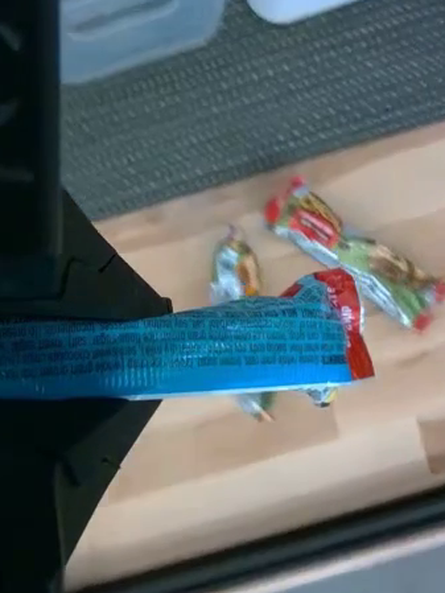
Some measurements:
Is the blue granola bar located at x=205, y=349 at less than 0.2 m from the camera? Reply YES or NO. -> YES
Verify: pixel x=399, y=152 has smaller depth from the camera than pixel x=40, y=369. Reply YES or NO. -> NO
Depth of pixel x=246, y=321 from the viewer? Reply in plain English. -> I'd estimate 0.087 m.
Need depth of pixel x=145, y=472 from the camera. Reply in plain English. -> About 0.292 m from the camera.
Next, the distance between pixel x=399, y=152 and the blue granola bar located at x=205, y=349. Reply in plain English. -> Approximately 0.259 m.
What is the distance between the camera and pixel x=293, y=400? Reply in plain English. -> 0.292 m, roughly.
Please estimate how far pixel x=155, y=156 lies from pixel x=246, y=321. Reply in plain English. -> They're about 0.227 m apart.
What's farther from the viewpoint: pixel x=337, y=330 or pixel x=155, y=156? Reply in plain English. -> Probably pixel x=155, y=156.
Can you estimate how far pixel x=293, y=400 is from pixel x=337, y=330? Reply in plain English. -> Straight line: 0.212 m.
